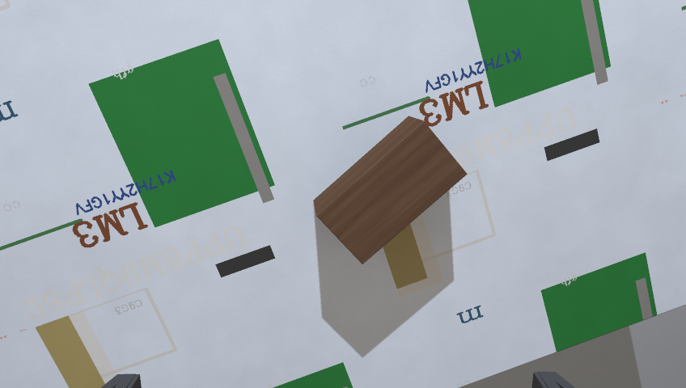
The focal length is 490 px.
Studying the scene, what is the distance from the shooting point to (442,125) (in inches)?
11.11

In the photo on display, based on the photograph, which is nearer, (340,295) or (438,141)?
(438,141)

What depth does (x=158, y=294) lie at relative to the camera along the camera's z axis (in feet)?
0.94

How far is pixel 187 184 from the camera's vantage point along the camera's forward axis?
0.28 m

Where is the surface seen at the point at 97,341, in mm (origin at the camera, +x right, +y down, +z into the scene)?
(-145, 87, 290)

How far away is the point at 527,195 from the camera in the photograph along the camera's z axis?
29.8cm

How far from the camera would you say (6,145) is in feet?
0.85

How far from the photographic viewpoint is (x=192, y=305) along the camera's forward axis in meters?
0.29

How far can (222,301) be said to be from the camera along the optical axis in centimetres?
29.3

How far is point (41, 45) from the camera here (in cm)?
25.1

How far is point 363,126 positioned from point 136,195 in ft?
0.43

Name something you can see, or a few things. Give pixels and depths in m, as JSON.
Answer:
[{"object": "block", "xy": [387, 188], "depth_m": 0.253}]

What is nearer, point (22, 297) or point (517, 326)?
point (22, 297)

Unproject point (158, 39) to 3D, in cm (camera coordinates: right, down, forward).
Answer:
(-9.6, -8.1, 25.6)

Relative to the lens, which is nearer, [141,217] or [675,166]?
[141,217]

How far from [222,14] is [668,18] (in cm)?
25.0

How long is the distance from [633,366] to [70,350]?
159.8cm

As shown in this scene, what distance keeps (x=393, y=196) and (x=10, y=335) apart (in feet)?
0.77
